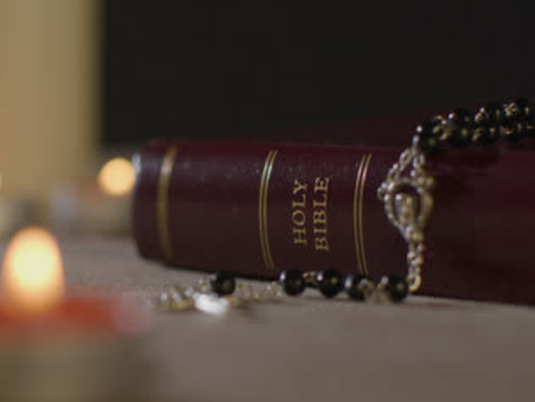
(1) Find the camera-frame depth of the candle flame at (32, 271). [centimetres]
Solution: approx. 31.1 cm
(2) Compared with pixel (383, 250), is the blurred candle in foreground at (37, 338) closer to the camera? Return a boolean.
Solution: true
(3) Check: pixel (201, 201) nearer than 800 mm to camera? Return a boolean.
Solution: true
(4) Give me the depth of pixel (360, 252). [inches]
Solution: approx. 16.8 in
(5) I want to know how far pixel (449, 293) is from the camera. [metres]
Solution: approx. 0.413 m
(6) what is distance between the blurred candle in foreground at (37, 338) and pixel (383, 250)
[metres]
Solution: approx. 0.164 m
